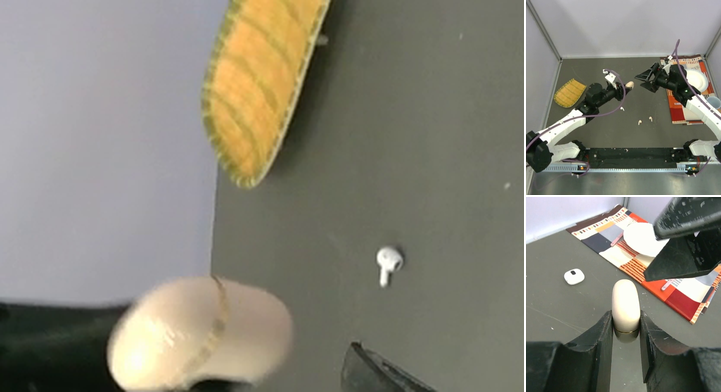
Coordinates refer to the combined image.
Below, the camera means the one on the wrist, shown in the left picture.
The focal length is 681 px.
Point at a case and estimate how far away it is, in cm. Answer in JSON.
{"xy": [201, 336], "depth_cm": 17.7}
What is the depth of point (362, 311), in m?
0.545
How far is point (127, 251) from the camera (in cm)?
81.3
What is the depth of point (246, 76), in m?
0.680
